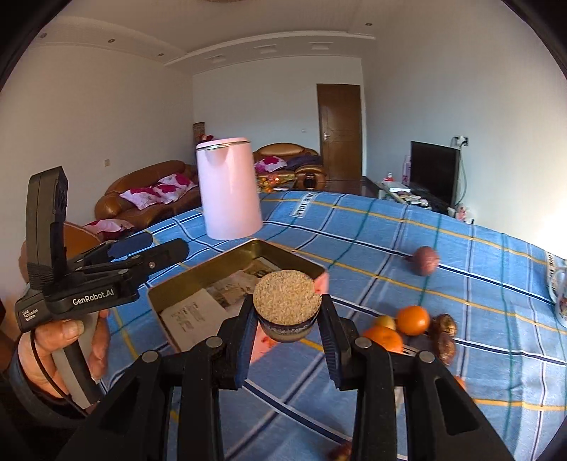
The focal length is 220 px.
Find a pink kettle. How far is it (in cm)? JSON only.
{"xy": [225, 162], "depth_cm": 39.7}
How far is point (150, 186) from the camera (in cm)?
241.3
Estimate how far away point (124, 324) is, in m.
0.237
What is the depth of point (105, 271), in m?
0.106
